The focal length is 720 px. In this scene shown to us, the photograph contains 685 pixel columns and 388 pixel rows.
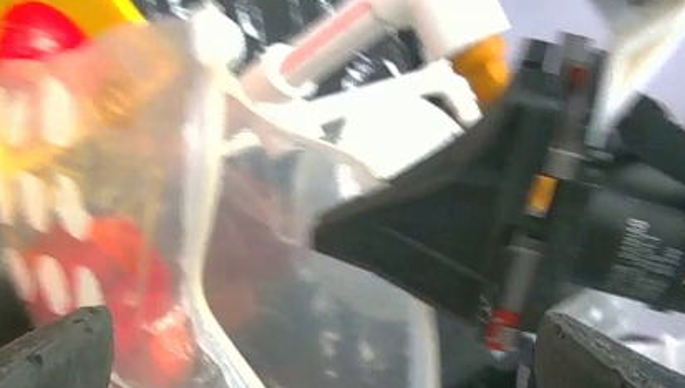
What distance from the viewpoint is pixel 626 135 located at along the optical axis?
0.751 feet

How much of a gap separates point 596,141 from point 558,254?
0.039 meters

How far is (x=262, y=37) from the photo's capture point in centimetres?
67.2

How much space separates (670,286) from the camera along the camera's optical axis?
236 mm

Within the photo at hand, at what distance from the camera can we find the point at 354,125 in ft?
2.099

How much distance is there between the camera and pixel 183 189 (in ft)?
0.855

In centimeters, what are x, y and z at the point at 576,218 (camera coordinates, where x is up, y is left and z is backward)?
(-0.8, -7.4, -22.7)

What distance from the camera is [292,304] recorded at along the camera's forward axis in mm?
334

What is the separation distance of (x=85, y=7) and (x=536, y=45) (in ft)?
1.242

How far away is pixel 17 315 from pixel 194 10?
0.306m

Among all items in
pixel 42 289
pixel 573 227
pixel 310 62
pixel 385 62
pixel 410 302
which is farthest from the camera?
pixel 385 62

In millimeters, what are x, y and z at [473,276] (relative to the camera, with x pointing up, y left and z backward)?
(-32, -50, -275)

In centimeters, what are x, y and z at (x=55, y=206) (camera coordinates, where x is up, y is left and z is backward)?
(-0.6, 13.2, -32.8)

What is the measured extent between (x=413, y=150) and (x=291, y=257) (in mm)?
342

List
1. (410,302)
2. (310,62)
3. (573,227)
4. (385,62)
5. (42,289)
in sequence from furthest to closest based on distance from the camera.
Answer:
(385,62), (310,62), (42,289), (410,302), (573,227)

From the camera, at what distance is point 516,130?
9.21 inches

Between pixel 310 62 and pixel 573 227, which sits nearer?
pixel 573 227

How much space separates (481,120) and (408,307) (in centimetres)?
9.5

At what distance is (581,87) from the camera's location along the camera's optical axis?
0.230 meters

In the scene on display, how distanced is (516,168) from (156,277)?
14.2 centimetres

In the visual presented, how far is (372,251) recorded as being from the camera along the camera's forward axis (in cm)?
29.3

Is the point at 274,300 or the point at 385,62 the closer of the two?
the point at 274,300

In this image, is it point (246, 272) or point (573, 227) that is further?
point (246, 272)
